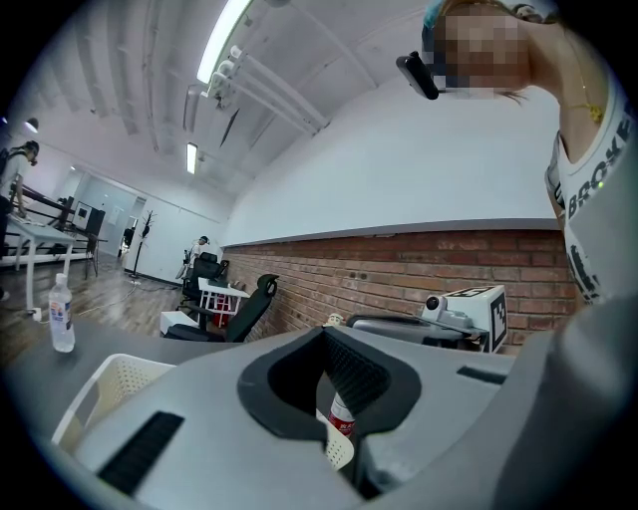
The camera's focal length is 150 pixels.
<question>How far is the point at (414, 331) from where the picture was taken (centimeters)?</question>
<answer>about 10.7 centimeters</answer>
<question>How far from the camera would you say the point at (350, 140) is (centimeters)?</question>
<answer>about 102.9 centimeters</answer>
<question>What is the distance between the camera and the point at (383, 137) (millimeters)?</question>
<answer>about 800 millimeters</answer>
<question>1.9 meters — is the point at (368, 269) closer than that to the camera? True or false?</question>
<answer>true</answer>
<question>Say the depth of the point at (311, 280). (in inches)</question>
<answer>about 42.7 inches</answer>
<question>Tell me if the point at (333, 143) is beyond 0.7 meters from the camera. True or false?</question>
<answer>true</answer>
